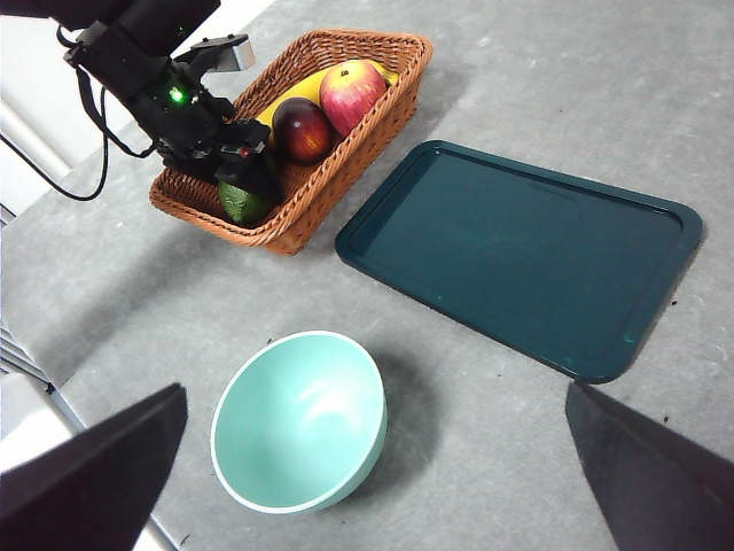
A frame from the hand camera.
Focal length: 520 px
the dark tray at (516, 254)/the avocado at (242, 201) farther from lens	avocado
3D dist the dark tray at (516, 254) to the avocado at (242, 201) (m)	0.26
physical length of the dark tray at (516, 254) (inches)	11
